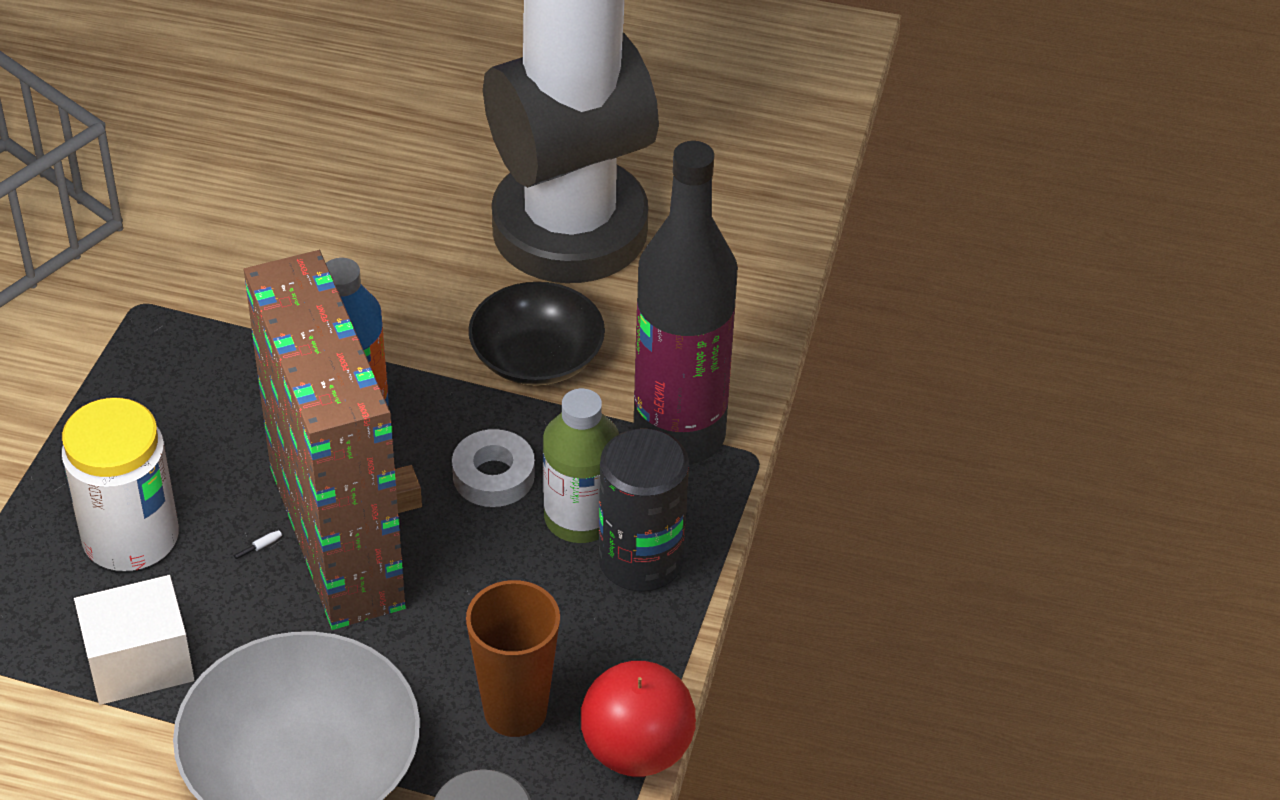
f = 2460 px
1. Not the pixel distance, the real one: how far is the bottle located at (686, 315) from the surface at (599, 154)? Use a full sentence.
distance from the bottle located at (686, 315) to the surface at (599, 154) is roughly 0.24 m
2. Compute the norm of the vector from the jar located at (119, 484) to the cup located at (518, 673). Use a full sentence.
From the jar located at (119, 484) to the cup located at (518, 673) it is 0.34 m.
3. For my depth test, please say which of the surface at (837, 494) and the bottle located at (686, 315) is the farther object. Use a full sentence.
Checking the surface at (837, 494) against the bottle located at (686, 315), the farther from the camera turns out to be the surface at (837, 494).
4. Estimate how far from the lens the cup located at (518, 673) is. Use a full sentence.
In this image, the depth of the cup located at (518, 673) is roughly 1.73 m.
5. Can you tell how far the jar located at (119, 484) is from the camera? Use a full sentence.
The camera depth at the jar located at (119, 484) is 1.82 m.
6. Estimate the distance that separates the surface at (832, 583) and the surface at (651, 37). Use a full sentence.
As the crow flies, the surface at (832, 583) to the surface at (651, 37) is 0.71 m.
7. How far is the surface at (271, 280) from me, looking through this camera? Use a full sentence.
In camera coordinates, the surface at (271, 280) has a depth of 1.80 m.
